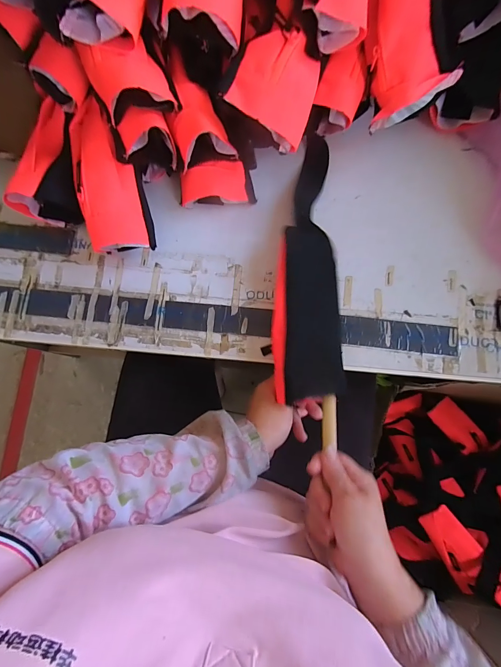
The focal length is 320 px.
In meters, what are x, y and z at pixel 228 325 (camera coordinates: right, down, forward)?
(-0.030, -0.011, 0.440)

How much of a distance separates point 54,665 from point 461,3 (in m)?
0.70

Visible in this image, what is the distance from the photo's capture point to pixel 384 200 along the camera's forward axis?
17.67 inches

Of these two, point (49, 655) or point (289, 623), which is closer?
point (49, 655)

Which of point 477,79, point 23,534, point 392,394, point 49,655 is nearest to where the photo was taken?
point 49,655

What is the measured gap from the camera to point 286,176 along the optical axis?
473mm

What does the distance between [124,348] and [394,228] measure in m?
0.41

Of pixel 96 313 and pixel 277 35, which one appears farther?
pixel 96 313

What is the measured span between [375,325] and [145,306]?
31.5 centimetres

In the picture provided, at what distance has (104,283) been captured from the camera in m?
0.46

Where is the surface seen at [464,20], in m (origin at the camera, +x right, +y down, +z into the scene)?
(0.267, -0.391, 0.402)

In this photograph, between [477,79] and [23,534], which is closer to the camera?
[23,534]

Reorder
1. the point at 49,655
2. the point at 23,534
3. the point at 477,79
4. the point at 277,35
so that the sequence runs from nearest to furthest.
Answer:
1. the point at 49,655
2. the point at 23,534
3. the point at 277,35
4. the point at 477,79

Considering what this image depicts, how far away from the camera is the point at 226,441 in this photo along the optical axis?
1.131ft

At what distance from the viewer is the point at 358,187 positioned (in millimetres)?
454

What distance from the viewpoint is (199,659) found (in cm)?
18.7

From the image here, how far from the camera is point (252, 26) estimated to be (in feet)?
1.27

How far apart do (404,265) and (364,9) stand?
288mm

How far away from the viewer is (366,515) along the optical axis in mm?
304

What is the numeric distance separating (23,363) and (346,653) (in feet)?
4.42

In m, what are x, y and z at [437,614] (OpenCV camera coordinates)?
(0.159, 0.239, 0.274)

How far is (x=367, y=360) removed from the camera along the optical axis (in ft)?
1.39

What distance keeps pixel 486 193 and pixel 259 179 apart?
30.8 centimetres
